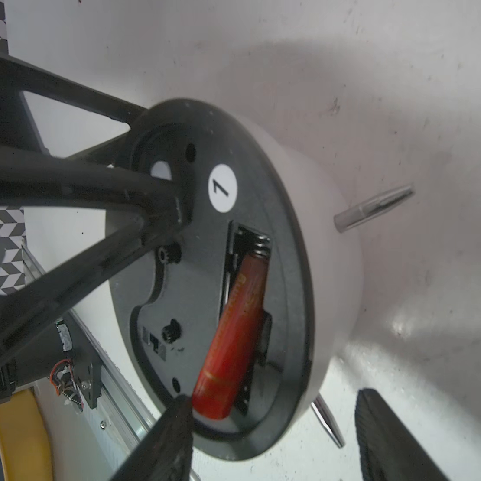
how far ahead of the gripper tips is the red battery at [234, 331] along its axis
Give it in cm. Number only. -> 0.6
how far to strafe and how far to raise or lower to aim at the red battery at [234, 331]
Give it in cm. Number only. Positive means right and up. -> [-0.7, +2.5]
